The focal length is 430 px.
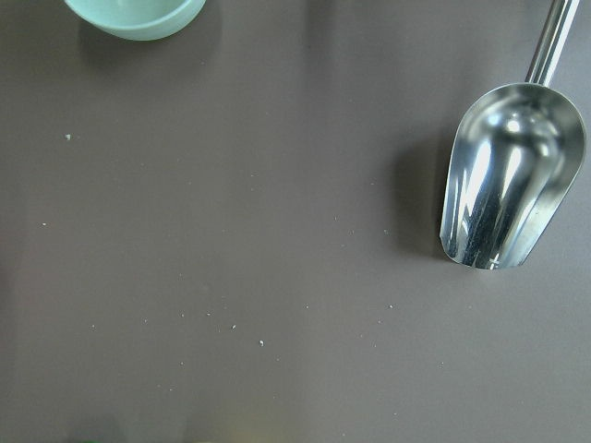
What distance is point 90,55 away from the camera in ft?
1.306

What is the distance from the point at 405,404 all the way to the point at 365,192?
17.9 cm

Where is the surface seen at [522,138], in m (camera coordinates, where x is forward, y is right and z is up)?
(0.340, 0.180, 0.065)

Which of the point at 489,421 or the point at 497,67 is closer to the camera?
the point at 489,421

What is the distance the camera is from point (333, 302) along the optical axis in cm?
36.1

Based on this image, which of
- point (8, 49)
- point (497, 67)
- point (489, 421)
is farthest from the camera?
point (8, 49)

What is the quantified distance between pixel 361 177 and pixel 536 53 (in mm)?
163

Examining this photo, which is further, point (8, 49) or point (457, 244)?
point (8, 49)

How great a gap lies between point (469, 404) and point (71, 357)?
1.105ft

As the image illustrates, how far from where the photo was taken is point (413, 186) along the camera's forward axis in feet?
1.205

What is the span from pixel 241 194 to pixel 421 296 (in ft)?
0.580

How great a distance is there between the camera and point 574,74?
36.9 cm

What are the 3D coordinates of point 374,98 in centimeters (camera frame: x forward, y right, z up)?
(37.8, 6.9, 10.8)

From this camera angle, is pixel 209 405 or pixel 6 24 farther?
pixel 6 24

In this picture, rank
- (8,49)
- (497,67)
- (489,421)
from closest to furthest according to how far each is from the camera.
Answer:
(489,421)
(497,67)
(8,49)

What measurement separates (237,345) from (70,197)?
20.0cm

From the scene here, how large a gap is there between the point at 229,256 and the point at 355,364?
0.140 m

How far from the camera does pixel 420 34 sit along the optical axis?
38.2 cm

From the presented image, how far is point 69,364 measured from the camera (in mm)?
368

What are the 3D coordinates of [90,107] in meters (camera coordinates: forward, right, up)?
(0.393, -0.190, 0.104)

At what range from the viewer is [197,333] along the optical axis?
1.196ft

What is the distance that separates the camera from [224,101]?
0.386 m

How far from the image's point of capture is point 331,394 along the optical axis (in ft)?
1.157
